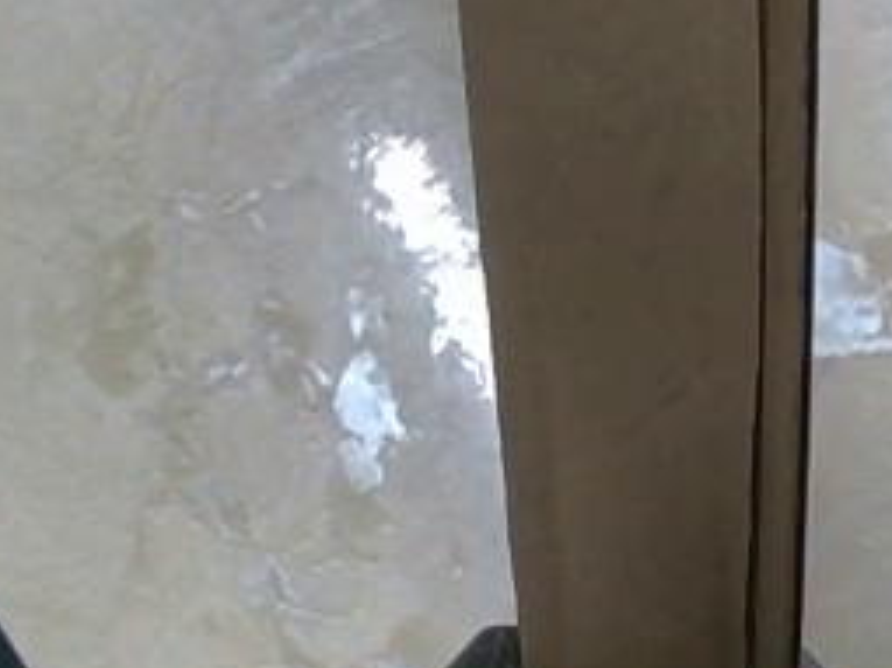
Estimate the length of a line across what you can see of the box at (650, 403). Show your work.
Real span: about 2.6 cm
Endpoints: (498, 403), (806, 403)
Span in pixels = 806 - 498 = 308 px
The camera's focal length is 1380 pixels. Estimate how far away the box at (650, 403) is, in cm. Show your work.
Distance from the camera = focal length * real span / span in pixels = 1380 * 2.6 / 308 = 11.6 cm
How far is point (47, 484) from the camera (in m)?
0.211
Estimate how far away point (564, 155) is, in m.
0.108
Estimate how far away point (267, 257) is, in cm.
19.8
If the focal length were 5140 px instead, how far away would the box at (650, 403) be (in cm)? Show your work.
Distance from the camera = focal length * real span / span in pixels = 5140 * 2.6 / 308 = 43.4 cm
